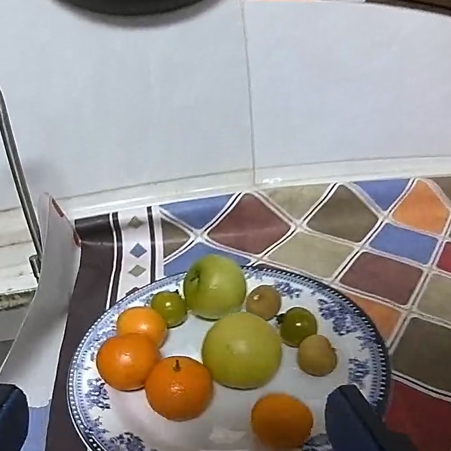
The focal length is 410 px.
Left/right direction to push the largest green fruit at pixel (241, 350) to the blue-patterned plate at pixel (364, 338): right.
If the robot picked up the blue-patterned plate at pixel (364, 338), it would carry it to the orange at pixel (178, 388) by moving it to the left in the frame.
